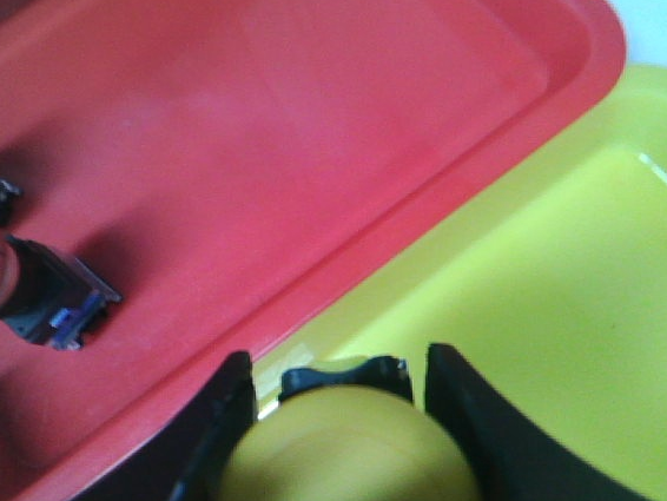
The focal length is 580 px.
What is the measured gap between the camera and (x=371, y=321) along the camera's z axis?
0.790 ft

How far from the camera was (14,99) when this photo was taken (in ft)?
0.99

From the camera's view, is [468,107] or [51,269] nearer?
[51,269]

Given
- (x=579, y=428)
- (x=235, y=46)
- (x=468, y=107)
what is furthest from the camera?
(x=235, y=46)

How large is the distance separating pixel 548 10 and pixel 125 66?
0.20 m

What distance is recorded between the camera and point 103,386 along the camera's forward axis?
0.25 m

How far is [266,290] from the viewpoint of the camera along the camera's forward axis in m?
0.25

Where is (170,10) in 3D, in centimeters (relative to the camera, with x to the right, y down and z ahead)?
(-8.5, -12.5, 30.1)

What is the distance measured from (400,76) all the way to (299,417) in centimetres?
21.8

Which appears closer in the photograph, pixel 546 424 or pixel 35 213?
pixel 546 424

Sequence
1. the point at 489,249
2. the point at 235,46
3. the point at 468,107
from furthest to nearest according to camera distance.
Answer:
1. the point at 235,46
2. the point at 468,107
3. the point at 489,249

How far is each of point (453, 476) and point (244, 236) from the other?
0.20m

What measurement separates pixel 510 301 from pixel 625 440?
0.06 m

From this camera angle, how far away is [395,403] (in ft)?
0.29

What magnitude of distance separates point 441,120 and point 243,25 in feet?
0.37

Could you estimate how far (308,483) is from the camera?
2.88 inches

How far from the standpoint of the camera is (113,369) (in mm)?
255

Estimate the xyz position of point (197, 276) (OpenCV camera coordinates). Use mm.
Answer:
(-61, 12, 260)

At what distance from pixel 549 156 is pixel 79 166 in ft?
0.71

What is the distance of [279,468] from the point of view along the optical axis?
0.07m

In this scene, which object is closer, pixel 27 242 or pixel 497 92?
pixel 27 242

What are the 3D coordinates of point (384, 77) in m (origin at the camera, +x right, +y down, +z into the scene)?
(0.024, -0.082, 0.273)

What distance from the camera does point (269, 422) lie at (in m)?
0.09
